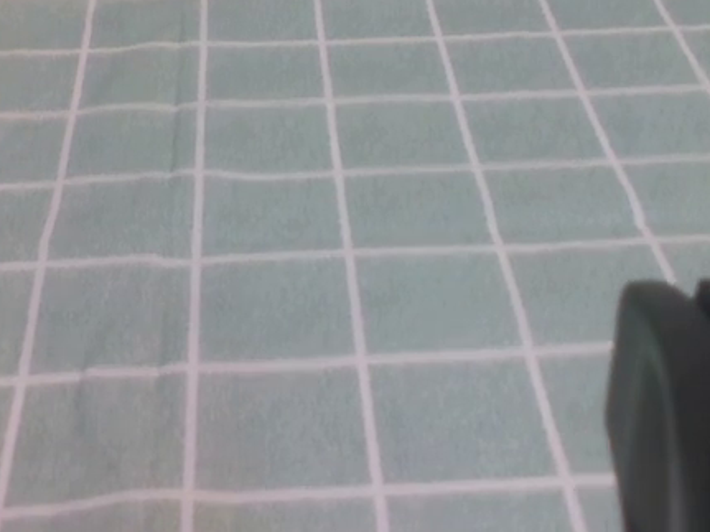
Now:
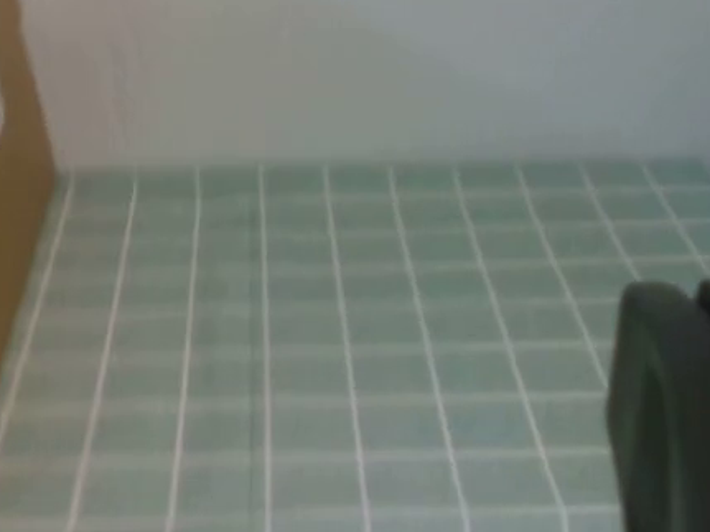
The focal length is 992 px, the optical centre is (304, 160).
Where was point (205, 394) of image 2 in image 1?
out of view
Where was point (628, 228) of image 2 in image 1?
out of view
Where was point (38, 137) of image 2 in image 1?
out of view
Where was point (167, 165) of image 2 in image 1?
out of view
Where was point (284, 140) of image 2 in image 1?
out of view
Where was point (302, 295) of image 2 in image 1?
out of view
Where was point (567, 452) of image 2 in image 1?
out of view
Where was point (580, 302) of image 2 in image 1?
out of view
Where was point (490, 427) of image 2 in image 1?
out of view
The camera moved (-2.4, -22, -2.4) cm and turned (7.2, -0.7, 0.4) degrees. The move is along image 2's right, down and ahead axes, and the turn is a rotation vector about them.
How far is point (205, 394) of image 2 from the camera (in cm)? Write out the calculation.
Match in image 1: out of view, so can't triangulate
Estimated depth ~ 55.1 cm
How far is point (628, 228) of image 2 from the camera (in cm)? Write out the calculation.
Match in image 1: out of view, so can't triangulate
Estimated depth ~ 67.3 cm
